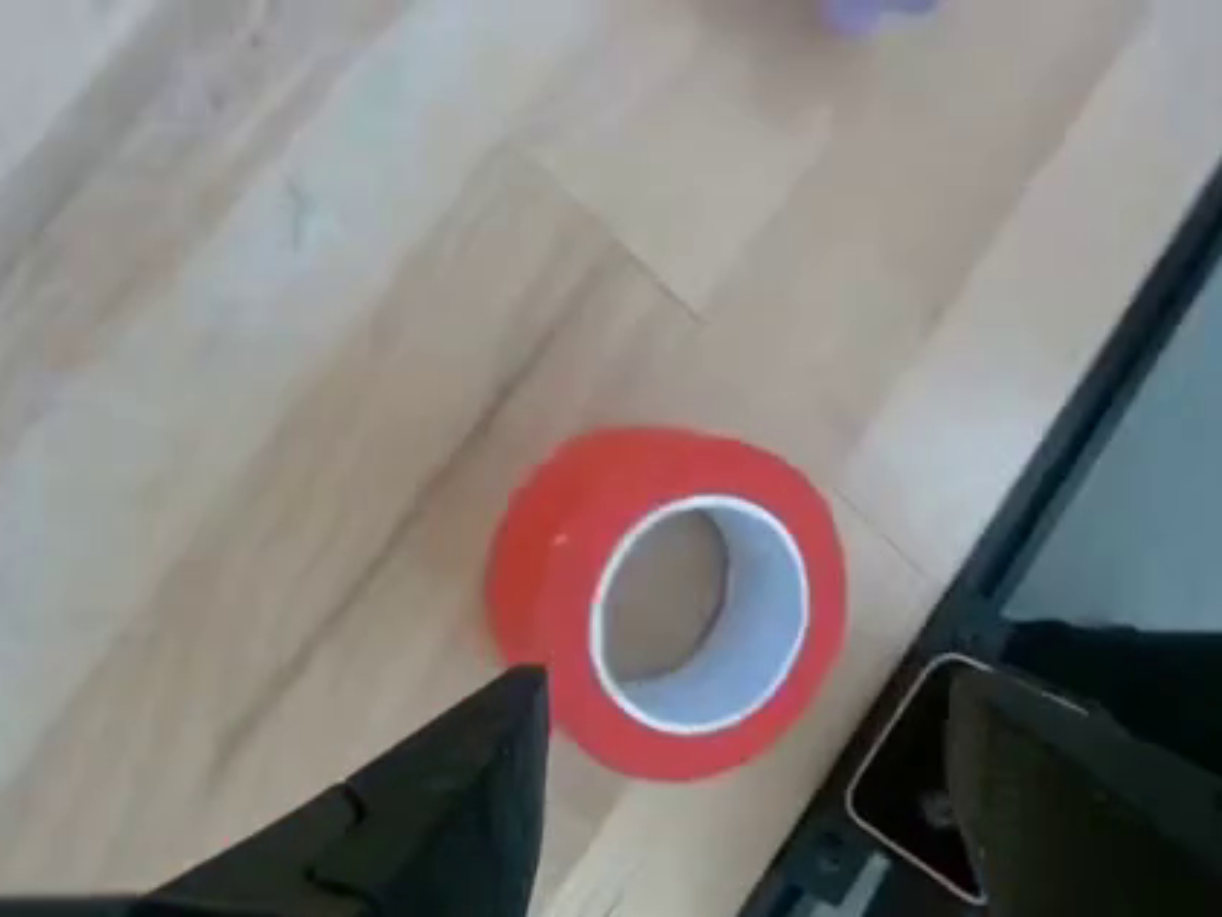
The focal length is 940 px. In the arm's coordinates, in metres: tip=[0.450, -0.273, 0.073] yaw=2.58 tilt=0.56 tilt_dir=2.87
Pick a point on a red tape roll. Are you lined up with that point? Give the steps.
Red tape roll: pixel (677, 726)
Where the gripper would land: (584, 613)
Gap right in the image ≈ 0.017 m
Gap up in the image ≈ -0.023 m
Image right, in the arm's axes = (cos(yaw), sin(yaw)) = (cos(2.58), sin(2.58)) = (-0.846, 0.533)
Image up, in the arm's axes = (-sin(yaw), cos(yaw)) = (-0.533, -0.846)
Move = gap right · image right + gap up · image up = 0.017 · (-0.846, 0.533) + (-0.023) · (-0.533, -0.846) = (-0.002, 0.029) m
New position = tip + move = (0.450, -0.273) + (-0.002, 0.029) = (0.448, -0.244) m
Distance to move = √((-0.002)² + 0.029²) = 0.029 m
Lined up (within 0.02 m)? 0.029 ≥ 0.02, so no
